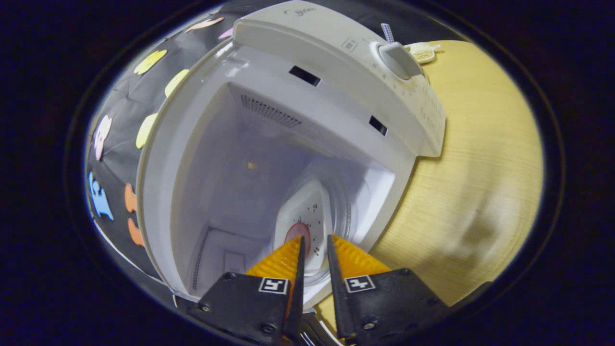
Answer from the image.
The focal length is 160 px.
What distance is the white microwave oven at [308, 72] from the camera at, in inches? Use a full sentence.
The white microwave oven at [308, 72] lies at roughly 3.0 inches from the camera.

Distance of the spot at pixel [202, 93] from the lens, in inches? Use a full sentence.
From the lens, the spot at pixel [202, 93] is about 2.4 inches away.

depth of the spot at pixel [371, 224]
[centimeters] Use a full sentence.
Measured from the camera, the spot at pixel [371, 224] is 15.0 centimeters away.

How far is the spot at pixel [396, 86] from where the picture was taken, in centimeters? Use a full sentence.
The distance from the camera to the spot at pixel [396, 86] is 7.3 centimeters.

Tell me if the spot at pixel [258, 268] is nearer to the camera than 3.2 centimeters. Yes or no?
No.

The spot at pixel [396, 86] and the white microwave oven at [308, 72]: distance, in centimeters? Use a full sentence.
The white microwave oven at [308, 72] lies at a distance from the spot at pixel [396, 86] of about 6.0 centimeters.

